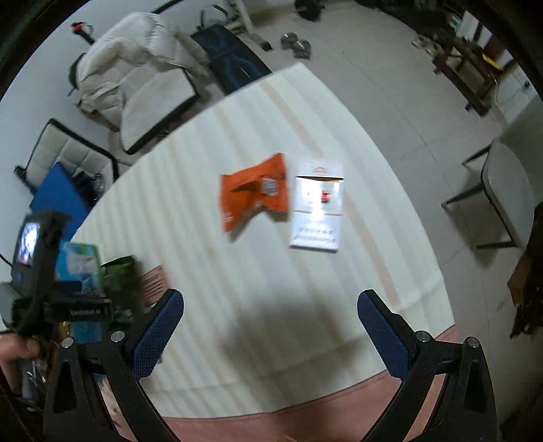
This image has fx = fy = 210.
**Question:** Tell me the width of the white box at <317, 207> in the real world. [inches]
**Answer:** About 2.3 in.

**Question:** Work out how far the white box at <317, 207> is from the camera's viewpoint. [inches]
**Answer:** About 9.5 in.

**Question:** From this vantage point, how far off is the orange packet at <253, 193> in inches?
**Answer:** About 9.5 in.

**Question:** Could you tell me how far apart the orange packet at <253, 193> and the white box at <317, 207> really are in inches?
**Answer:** About 3.0 in.

